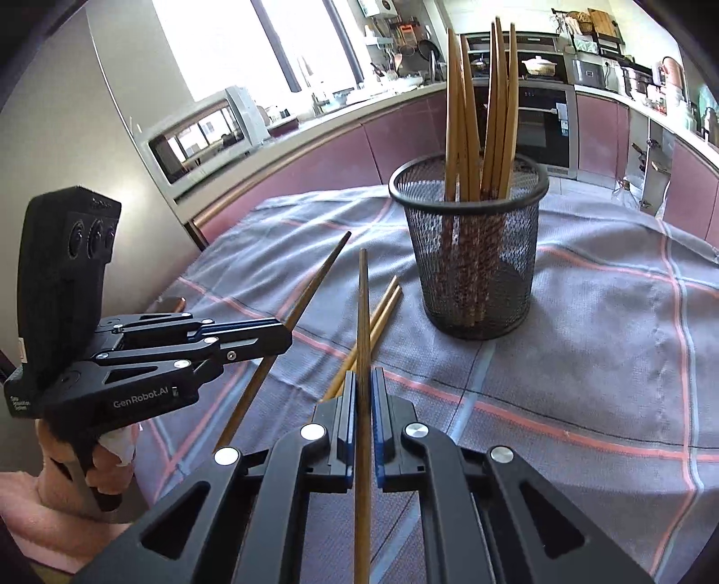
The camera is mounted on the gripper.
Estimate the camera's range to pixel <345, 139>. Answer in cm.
82.3 cm

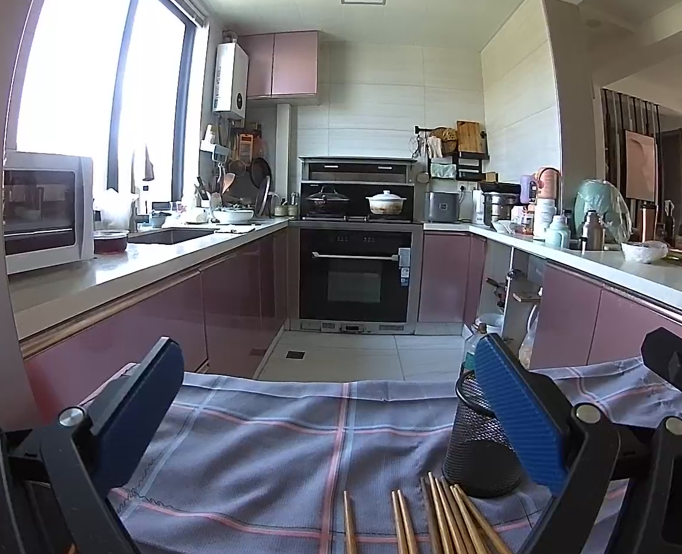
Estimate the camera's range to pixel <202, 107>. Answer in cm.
208.4 cm

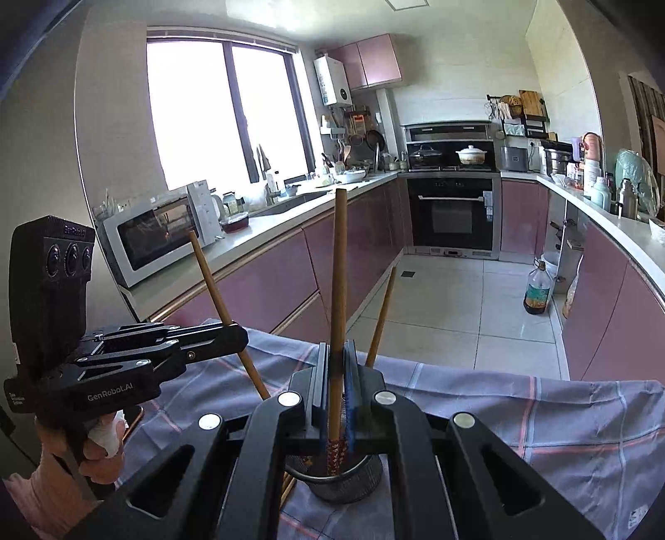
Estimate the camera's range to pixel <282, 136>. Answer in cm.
183.0 cm

